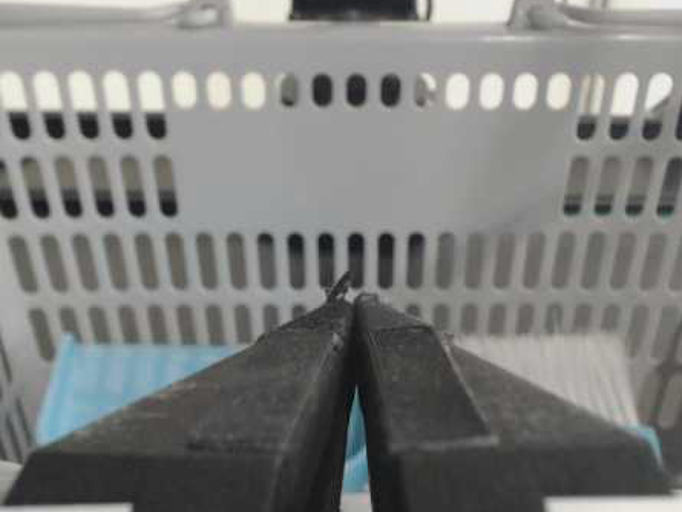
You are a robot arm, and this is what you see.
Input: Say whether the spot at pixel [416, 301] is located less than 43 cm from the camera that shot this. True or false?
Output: False
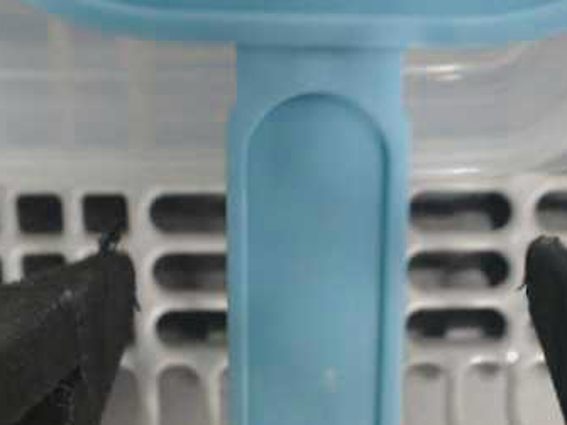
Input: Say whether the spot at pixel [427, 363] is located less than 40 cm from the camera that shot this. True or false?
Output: True
